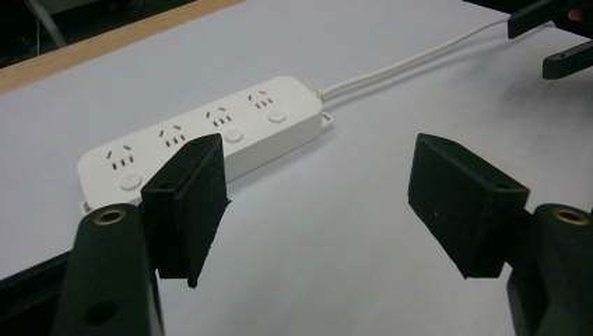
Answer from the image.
Q1. Find the distance between the spot at [350, 175] and the camera. Measure in centimeters. Answer in a sentence.
A1. The spot at [350, 175] appears at a camera distance of 26 cm.

Q2. Find the distance between the spot at [439, 72] and the camera. Measure in centimeters. Answer in a sentence.
A2. The spot at [439, 72] sits 36 cm from the camera.

Q3. Along the viewing direction, how far away is the spot at [434, 30]? Measure in centimeters. Answer in a sentence.
A3. From the viewpoint of this photo, the spot at [434, 30] is 43 cm away.

Q4. Tell me the distance between the camera and the spot at [41, 118]. Measure in centimeters. Answer in a sentence.
A4. From the lens, the spot at [41, 118] is about 31 cm away.

Q5. camera to the spot at [17, 53] distance pls
Measure in centimeters. Answer in a sentence.
A5. In camera coordinates, the spot at [17, 53] has a depth of 151 cm.

Q6. Along the viewing direction, how far away is the spot at [334, 160]? Measure in centimeters. Answer in a sentence.
A6. The z-distance from the camera to the spot at [334, 160] is 27 cm.

Q7. The spot at [234, 219] — depth? Measure in centimeters. Answer in a sentence.
A7. The distance between the lens and the spot at [234, 219] is 24 cm.

Q8. How far is the spot at [234, 219] located from the spot at [334, 160]? Measure in centimeters. Answer in a sentence.
A8. The vector from the spot at [234, 219] to the spot at [334, 160] has a length of 10 cm.

